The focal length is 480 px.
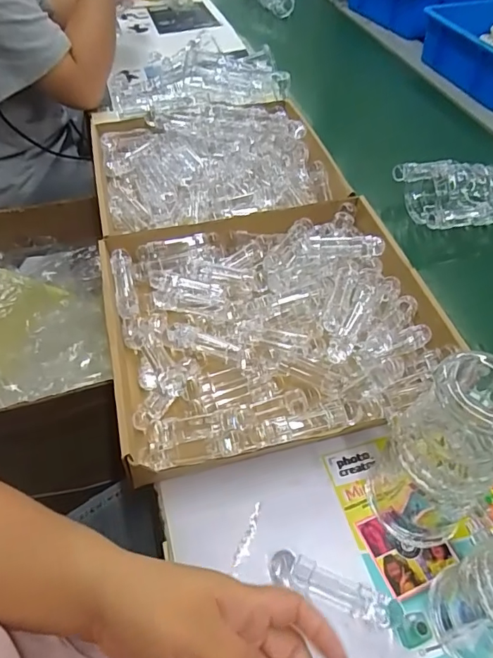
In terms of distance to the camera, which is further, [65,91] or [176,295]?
[65,91]

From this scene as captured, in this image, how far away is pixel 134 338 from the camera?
0.47m

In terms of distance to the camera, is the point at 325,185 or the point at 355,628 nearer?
the point at 355,628

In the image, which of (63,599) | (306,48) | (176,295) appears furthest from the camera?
(306,48)

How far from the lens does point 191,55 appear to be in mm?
782

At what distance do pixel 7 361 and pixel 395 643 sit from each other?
2.302 ft

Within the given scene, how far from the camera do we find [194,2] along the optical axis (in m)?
1.21

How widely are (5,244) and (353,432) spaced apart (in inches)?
27.92

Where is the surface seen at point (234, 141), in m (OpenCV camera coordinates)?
(-0.016, -0.260, 0.669)

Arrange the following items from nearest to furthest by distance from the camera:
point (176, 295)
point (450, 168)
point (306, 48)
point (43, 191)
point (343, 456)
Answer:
point (343, 456)
point (176, 295)
point (450, 168)
point (43, 191)
point (306, 48)

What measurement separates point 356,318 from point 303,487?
166mm

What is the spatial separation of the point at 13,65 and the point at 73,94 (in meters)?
0.09

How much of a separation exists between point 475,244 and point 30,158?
30.68 inches

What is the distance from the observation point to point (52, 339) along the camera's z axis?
750mm

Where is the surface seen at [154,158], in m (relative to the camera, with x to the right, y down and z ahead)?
(-0.124, -0.231, 0.654)

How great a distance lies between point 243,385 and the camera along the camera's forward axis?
45.5cm

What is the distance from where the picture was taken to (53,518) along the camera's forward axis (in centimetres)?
31.7

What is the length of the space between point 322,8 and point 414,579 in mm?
1380

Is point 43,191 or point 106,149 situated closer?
point 106,149

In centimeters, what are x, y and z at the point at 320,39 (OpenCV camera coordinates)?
(18.8, -73.5, 122.6)

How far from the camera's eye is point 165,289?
513 mm

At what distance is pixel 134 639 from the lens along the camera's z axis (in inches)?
9.66

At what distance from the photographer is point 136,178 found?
2.211ft
